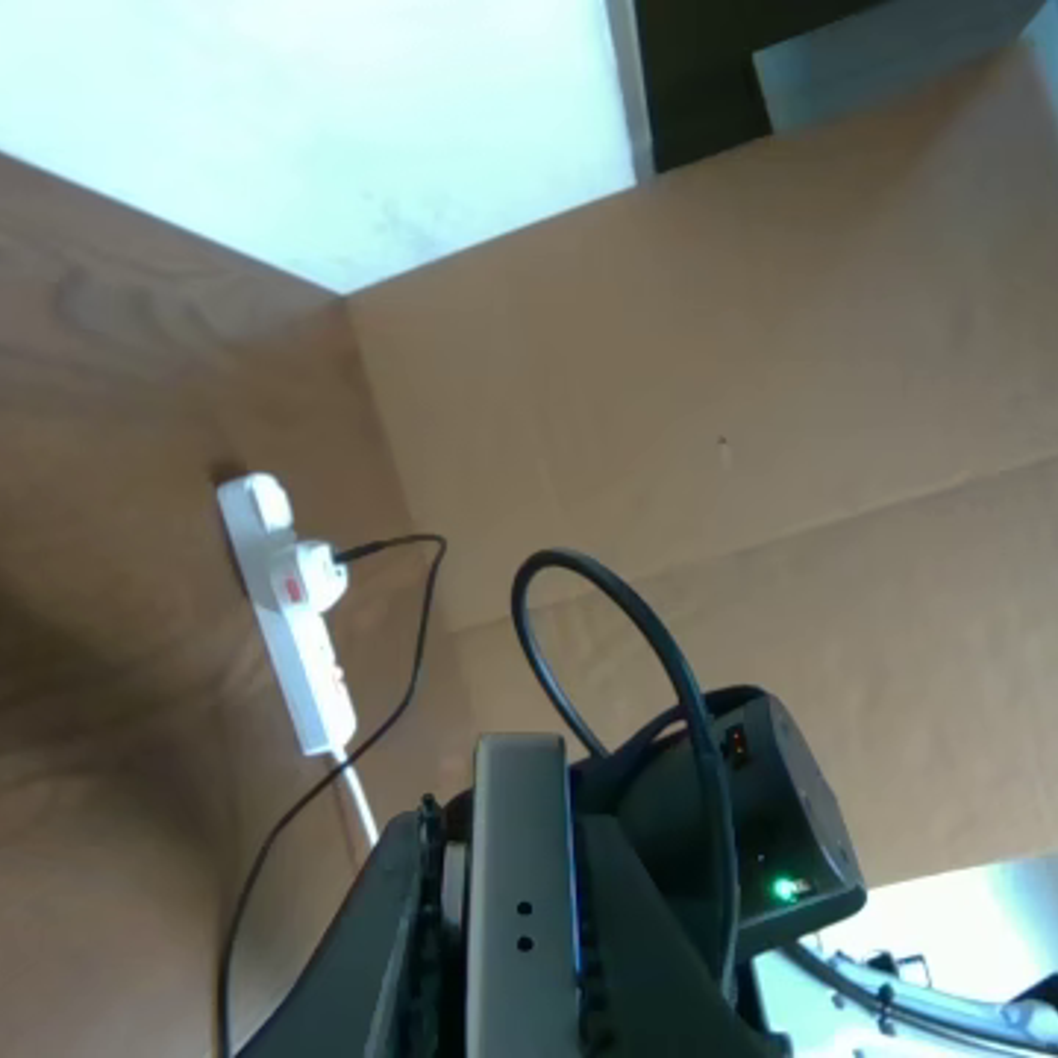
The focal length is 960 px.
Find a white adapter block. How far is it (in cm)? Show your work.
Pixel: (289, 571)
Endpoints: (259, 474), (348, 736)
Size in pixels = sqrt((348 - 259)^2 + (736 - 474)^2) = 277 px
Real size ≈ 20.8 cm
Depth = focal length * real size / size in pixels = 960 * 20.8 / 277 = 72.1 cm
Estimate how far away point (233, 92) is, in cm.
58.3
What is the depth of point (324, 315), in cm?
104.2
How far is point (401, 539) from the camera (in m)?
1.048
